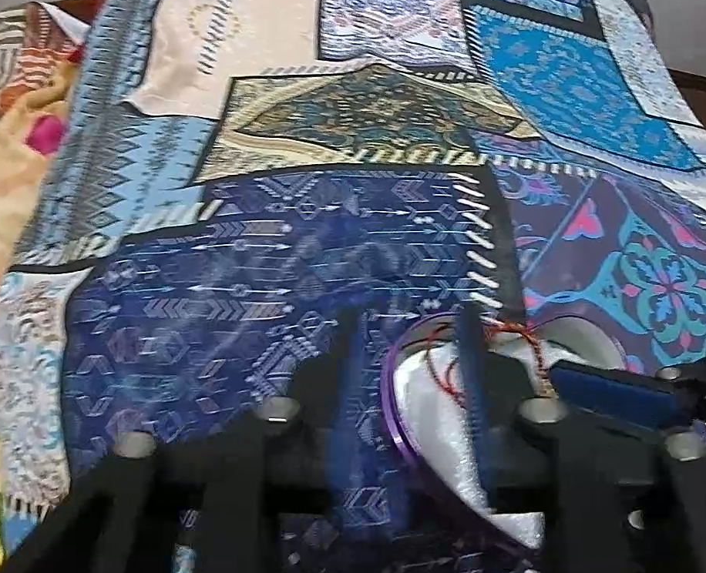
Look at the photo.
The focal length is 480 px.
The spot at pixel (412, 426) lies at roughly 16.0 centimetres from the camera.
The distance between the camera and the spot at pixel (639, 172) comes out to 34.1 centimetres.
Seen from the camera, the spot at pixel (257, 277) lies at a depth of 20.8 centimetres.
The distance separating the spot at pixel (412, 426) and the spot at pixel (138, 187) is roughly 20.0 centimetres.
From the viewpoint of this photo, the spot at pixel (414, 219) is 22.2 centimetres away.
